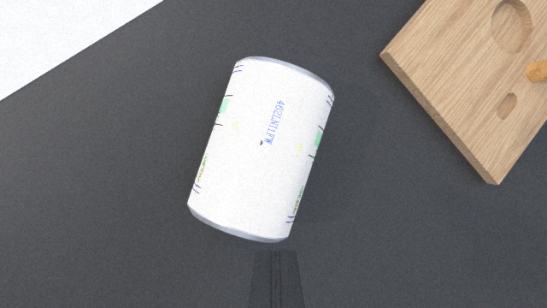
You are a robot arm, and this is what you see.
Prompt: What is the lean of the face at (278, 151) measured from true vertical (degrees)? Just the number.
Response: 89

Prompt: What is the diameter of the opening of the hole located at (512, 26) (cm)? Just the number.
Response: 5

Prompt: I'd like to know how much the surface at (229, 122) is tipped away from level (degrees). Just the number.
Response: 56

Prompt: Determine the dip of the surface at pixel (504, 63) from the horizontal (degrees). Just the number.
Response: 0

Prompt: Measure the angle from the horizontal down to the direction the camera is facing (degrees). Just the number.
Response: 74

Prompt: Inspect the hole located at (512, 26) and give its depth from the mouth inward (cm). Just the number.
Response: 1

